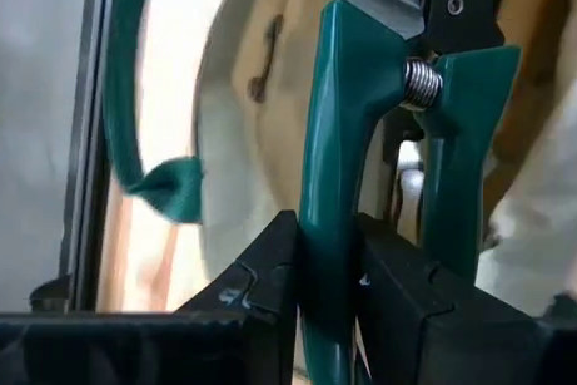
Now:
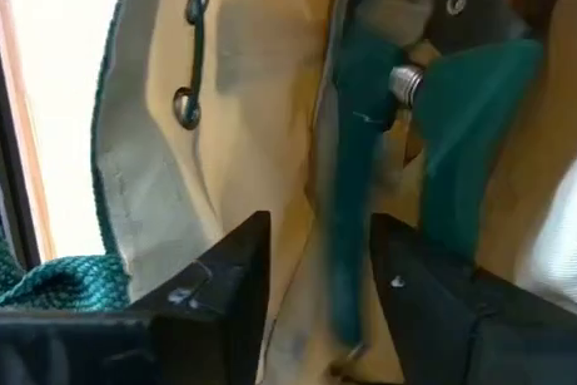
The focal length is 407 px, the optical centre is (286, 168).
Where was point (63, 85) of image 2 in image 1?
[170, 89]
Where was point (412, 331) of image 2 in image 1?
on the gripper
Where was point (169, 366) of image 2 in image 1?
on the gripper
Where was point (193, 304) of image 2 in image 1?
on the gripper
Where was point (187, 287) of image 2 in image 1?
on the gripper
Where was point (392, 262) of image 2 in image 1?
on the gripper
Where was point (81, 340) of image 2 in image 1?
on the gripper
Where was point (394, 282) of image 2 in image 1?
on the gripper
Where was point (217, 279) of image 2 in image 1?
on the gripper
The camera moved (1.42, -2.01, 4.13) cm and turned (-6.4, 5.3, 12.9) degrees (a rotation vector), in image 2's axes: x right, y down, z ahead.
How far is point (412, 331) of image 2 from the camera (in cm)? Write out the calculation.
In image 1: it moves with the camera, so can't triangulate
Depth ≈ 7.9 cm
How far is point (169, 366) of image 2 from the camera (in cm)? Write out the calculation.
In image 1: it moves with the camera, so can't triangulate
Depth ≈ 3.8 cm
